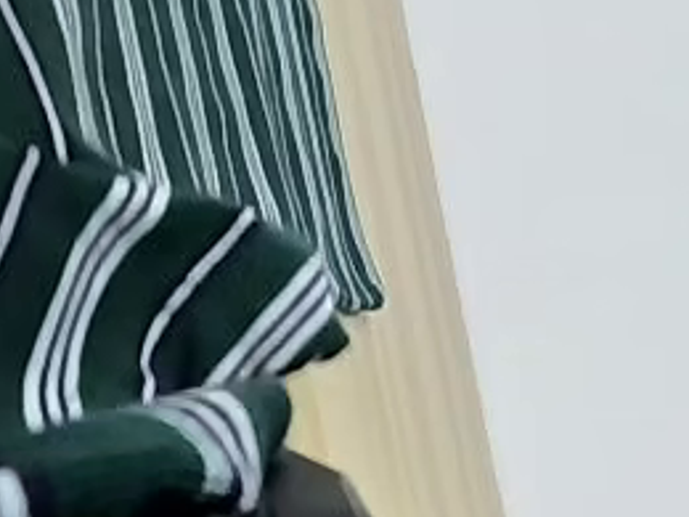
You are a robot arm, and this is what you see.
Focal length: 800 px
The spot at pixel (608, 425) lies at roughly 0.611 metres from the camera.
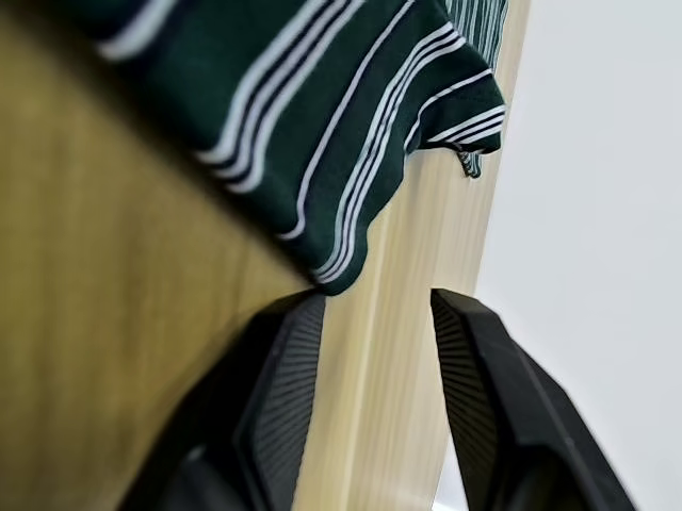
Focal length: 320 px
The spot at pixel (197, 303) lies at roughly 0.071 metres from the camera.
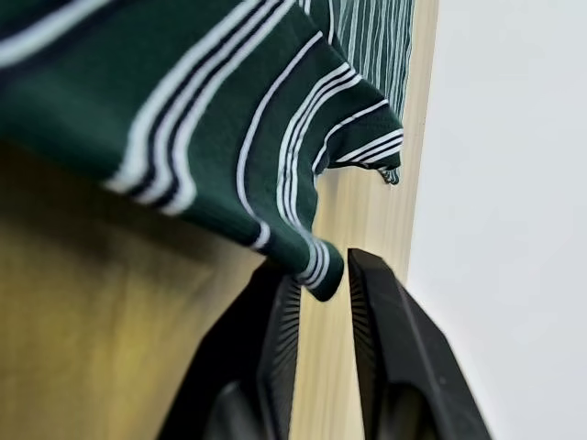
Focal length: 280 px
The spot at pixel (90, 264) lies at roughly 0.071 metres from the camera.
